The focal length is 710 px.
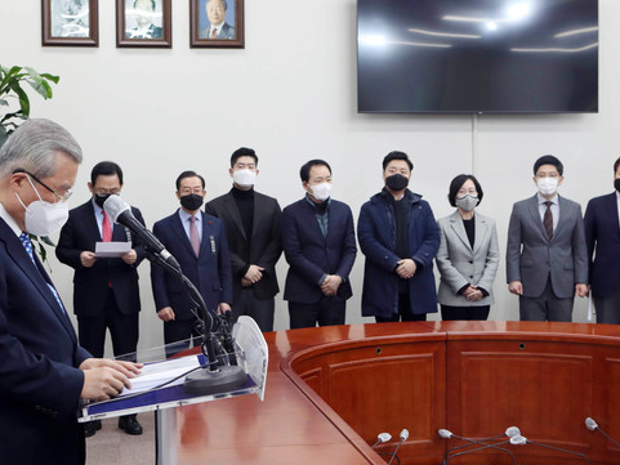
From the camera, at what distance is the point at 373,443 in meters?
3.20

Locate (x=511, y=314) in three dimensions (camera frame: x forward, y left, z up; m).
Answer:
(5.57, -1.55, -0.64)

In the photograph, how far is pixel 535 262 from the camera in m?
4.51

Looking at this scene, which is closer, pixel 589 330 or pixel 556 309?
pixel 589 330

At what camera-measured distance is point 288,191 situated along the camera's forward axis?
17.1 ft

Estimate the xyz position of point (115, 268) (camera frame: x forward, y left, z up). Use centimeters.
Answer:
(395, 110, -20)

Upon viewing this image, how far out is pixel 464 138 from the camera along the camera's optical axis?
5.48 m

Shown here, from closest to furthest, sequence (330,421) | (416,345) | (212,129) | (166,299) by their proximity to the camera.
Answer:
1. (330,421)
2. (416,345)
3. (166,299)
4. (212,129)

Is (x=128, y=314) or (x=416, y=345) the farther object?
(x=128, y=314)

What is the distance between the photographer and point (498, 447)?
11.0 ft

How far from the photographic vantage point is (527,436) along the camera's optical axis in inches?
132

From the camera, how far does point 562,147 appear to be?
220 inches

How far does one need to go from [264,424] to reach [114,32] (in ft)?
12.5

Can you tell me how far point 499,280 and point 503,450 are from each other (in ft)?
7.58

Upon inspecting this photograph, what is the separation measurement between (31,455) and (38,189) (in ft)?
1.65

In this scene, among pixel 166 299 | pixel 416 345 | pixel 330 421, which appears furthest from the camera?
pixel 166 299

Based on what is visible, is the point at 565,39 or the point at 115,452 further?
the point at 565,39

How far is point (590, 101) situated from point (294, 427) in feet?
14.7

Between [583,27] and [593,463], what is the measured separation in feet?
11.5

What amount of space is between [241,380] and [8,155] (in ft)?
2.04

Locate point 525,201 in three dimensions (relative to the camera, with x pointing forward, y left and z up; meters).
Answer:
(4.62, -1.37, 0.20)

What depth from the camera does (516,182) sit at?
5.53 m

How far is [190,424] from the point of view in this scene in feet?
6.34
